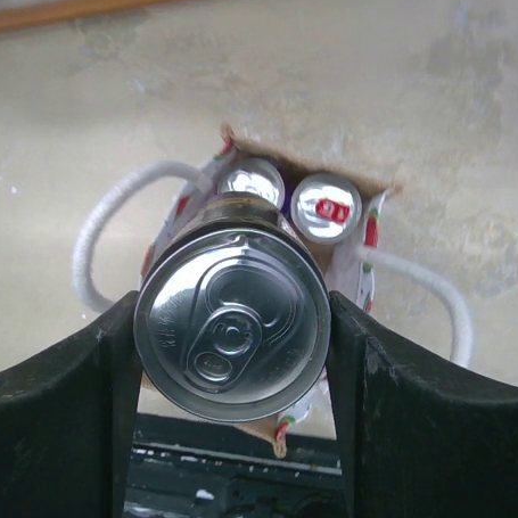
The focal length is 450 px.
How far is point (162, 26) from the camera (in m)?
0.486
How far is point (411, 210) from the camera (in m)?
0.456
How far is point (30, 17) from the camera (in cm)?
47.7
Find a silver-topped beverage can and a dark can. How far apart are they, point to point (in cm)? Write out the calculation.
Silver-topped beverage can: pixel (326, 199), depth: about 32.8 cm
Dark can: pixel (232, 313), depth: about 11.7 cm
Offset across the image: about 8.5 cm
Depth offset = 32.8 - 11.7 = 21.1 cm
Total distance = sqrt(offset across the image^2 + depth offset^2) = sqrt(8.5^2 + 21.1^2) = 22.7 cm
